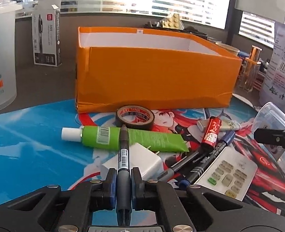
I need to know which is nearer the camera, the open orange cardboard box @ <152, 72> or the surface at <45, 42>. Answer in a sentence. It's the open orange cardboard box @ <152, 72>.
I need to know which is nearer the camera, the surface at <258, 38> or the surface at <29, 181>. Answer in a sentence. It's the surface at <29, 181>.
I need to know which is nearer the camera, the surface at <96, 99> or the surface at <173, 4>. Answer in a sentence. It's the surface at <96, 99>.
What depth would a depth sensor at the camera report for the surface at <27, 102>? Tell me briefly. Somewhere near 30.0 centimeters.
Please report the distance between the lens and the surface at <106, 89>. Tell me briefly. 28.0 centimeters.
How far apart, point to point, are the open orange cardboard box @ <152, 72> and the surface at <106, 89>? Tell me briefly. roughly 7.0 centimeters
